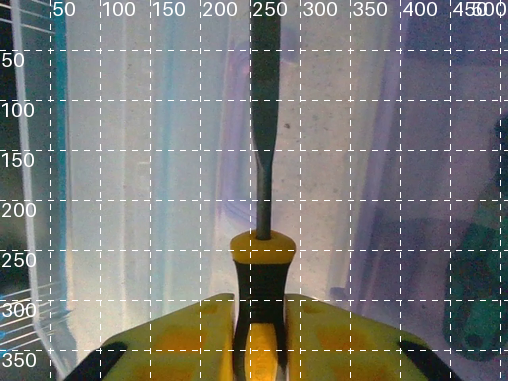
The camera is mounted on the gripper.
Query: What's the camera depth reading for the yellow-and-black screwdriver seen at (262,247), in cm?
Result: 8.0 cm
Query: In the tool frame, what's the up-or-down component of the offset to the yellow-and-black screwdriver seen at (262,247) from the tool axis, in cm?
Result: 2.5 cm up
